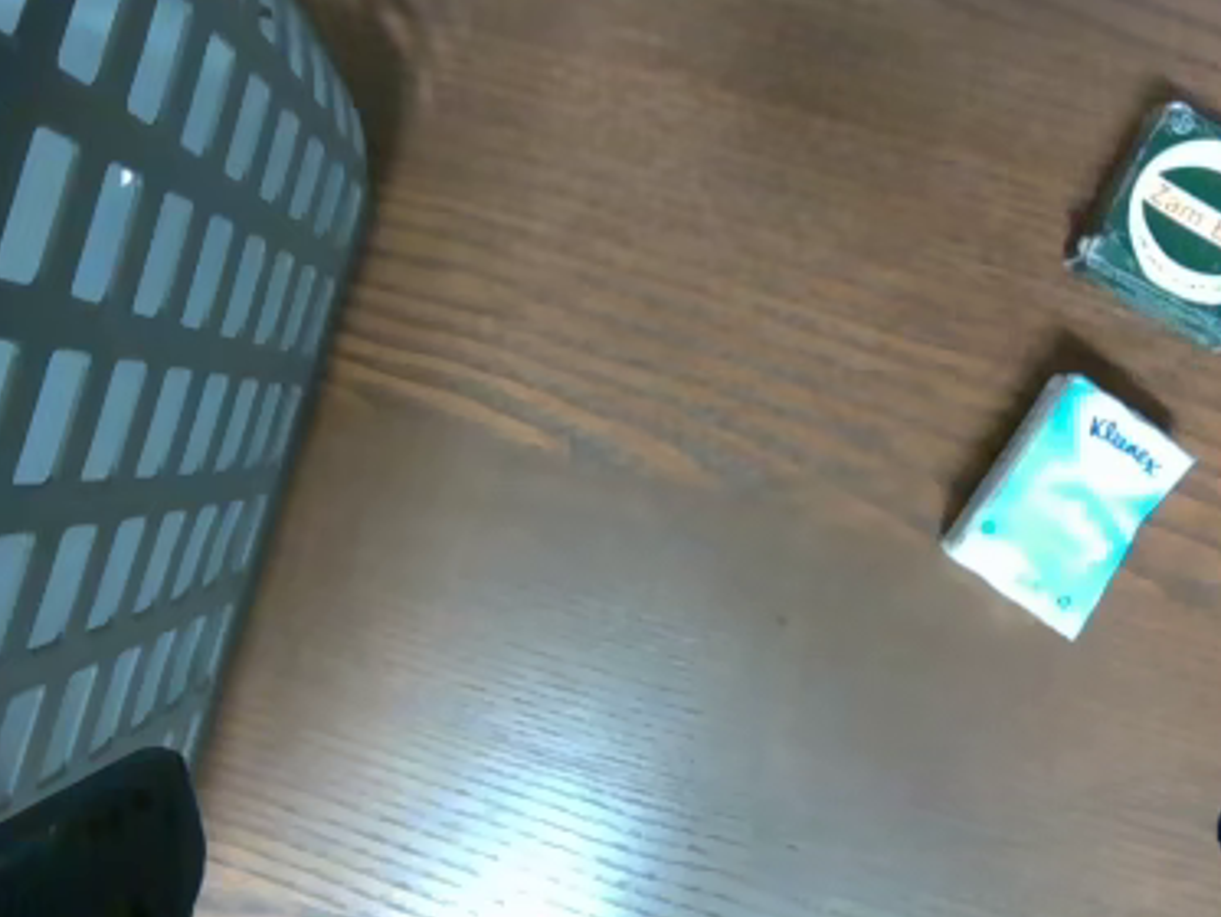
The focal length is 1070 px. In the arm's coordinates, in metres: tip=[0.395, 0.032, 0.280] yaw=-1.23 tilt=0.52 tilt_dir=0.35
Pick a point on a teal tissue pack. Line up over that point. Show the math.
Teal tissue pack: at (1091, 466)
Going straight down, the gripper lands at: (700, 585)
Gap right in the picture ≈ 0.129 m
Gap up in the picture ≈ 0.042 m
Picture right, in the arm's axes = (cos(yaw), sin(yaw)) = (cos(-1.23), sin(-1.23)) = (0.334, -0.942)
Picture up, in the arm's axes = (-sin(yaw), cos(yaw)) = (0.942, 0.334)
Move = gap right × picture right + gap up × picture up = 0.129 × (0.334, -0.942) + 0.042 × (0.942, 0.334) = (0.083, -0.107) m
New position = tip + move = (0.395, 0.032) + (0.083, -0.107) = (0.478, -0.075) m
Distance to move = √(0.083² + (-0.107)²) = 0.135 m
Lined up before moving (within 0.02 m)? 0.135 ≥ 0.02, so no
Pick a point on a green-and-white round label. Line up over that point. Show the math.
Green-and-white round label: at (1212, 204)
Going straight down, the gripper lands at: (700, 585)
Gap right in the picture ≈ 0.172 m
Gap up in the picture ≈ 0.131 m
Picture right, in the arm's axes = (cos(yaw), sin(yaw)) = (cos(-1.23), sin(-1.23)) = (0.334, -0.942)
Picture up, in the arm's axes = (-sin(yaw), cos(yaw)) = (0.942, 0.334)
Move = gap right × picture right + gap up × picture up = 0.172 × (0.334, -0.942) + 0.131 × (0.942, 0.334) = (0.181, -0.118) m
New position = tip + move = (0.395, 0.032) + (0.181, -0.118) = (0.576, -0.086) m
Distance to move = √(0.181² + (-0.118)²) = 0.216 m
Lined up before moving (within 0.02 m)? 0.216 ≥ 0.02, so no
